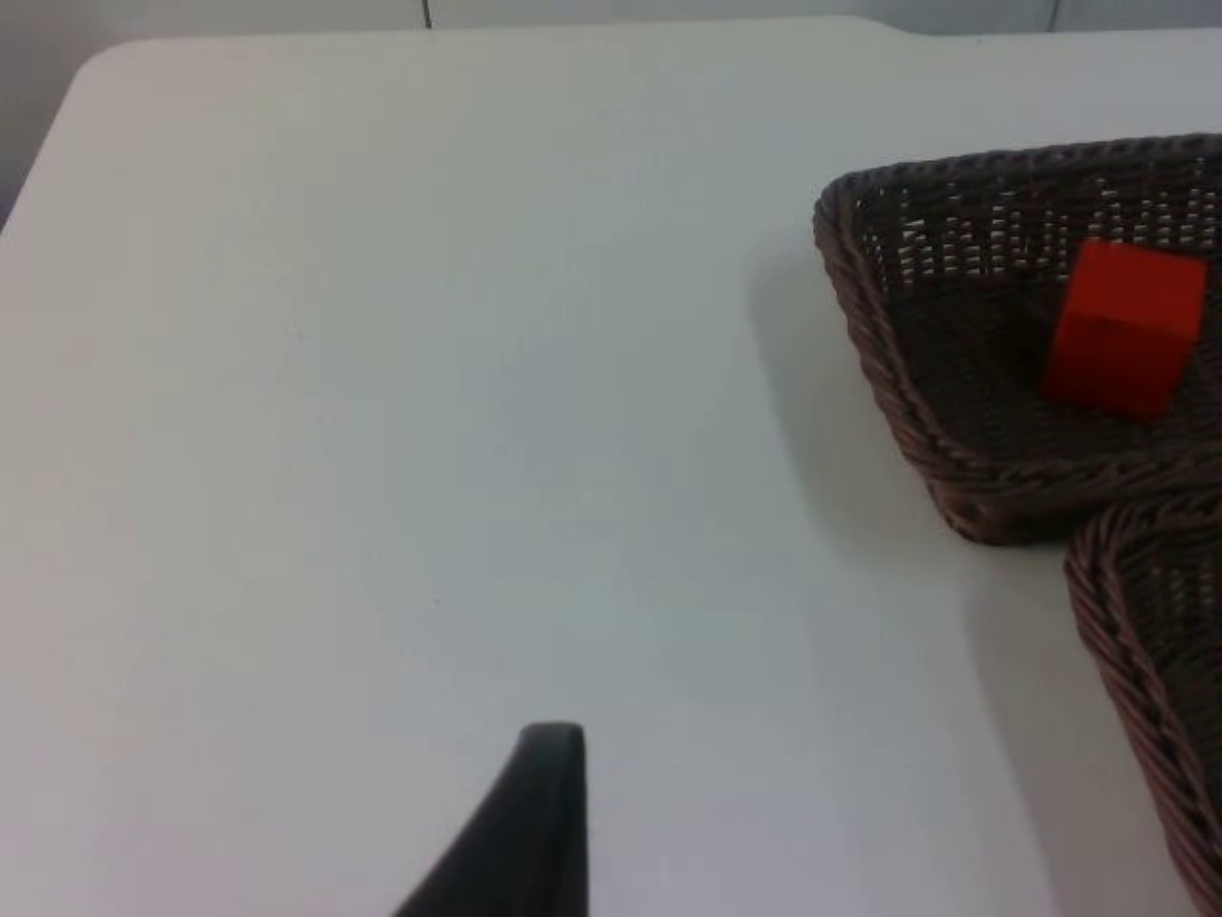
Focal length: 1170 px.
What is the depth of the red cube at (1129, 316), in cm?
47.2
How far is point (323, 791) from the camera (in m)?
0.412
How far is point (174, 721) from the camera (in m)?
0.431
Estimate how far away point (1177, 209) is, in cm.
54.4
